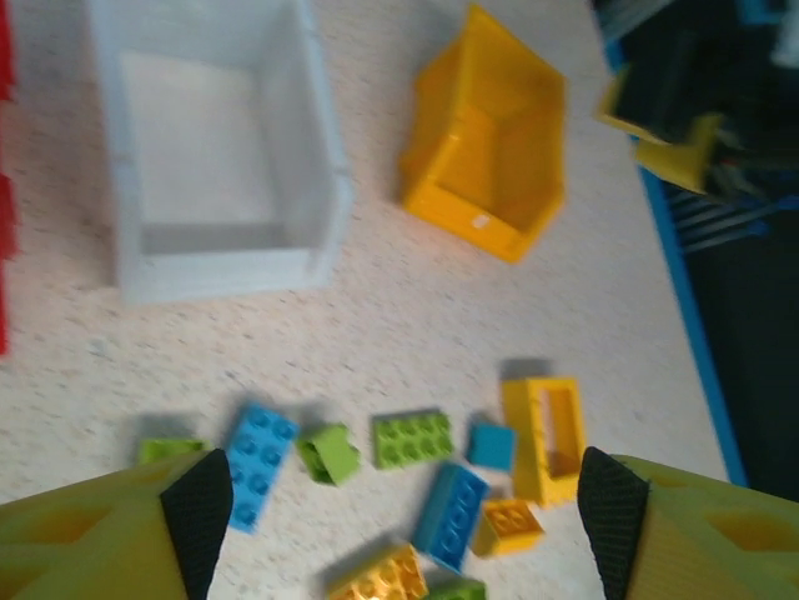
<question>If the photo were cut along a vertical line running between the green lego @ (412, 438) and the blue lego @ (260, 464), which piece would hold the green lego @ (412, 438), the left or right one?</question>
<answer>right</answer>
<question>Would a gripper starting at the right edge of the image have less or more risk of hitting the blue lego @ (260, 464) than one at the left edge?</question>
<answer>less</answer>
